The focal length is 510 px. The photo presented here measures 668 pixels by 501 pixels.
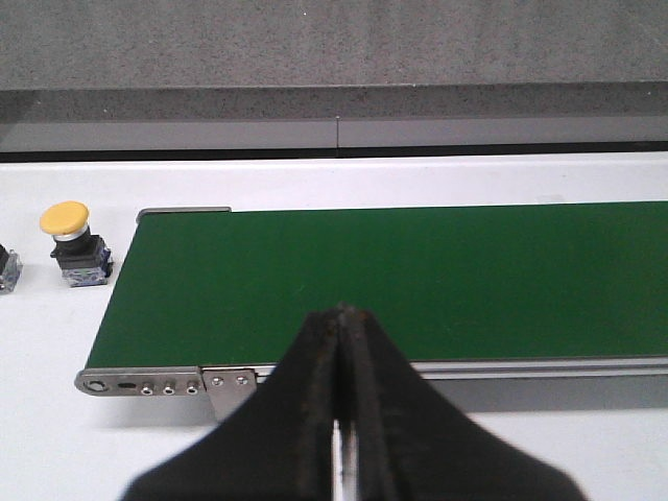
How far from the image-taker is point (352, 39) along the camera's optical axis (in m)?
0.62

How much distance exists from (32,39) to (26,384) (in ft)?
1.40

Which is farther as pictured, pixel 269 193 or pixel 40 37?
pixel 40 37

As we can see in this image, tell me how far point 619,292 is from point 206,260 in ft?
1.01

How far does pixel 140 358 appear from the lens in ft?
1.11

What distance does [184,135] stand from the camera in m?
0.59

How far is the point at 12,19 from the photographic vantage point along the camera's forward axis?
2.167ft

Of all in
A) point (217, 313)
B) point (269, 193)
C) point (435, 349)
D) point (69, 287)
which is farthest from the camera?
point (269, 193)

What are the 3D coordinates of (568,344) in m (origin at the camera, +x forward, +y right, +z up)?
(0.341, 0.154, -0.078)

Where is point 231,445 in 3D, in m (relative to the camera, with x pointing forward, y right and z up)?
(0.067, -0.014, -0.028)

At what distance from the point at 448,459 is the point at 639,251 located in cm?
40.5

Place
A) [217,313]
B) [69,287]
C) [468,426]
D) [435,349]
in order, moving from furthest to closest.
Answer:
[69,287] > [217,313] > [435,349] > [468,426]

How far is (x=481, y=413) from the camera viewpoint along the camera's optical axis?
38.1 cm

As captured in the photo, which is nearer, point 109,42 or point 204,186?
point 204,186

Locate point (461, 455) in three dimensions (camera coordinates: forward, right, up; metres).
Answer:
(0.065, 0.016, -0.029)

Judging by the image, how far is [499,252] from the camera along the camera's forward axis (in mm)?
403

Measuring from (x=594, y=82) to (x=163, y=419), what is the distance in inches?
20.44

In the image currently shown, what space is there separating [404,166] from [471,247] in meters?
0.21

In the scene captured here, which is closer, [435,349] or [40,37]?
[435,349]

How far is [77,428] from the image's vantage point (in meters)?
0.37

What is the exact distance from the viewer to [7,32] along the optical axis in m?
0.63

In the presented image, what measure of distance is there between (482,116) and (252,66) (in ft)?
0.86

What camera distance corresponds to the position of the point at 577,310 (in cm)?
36.1
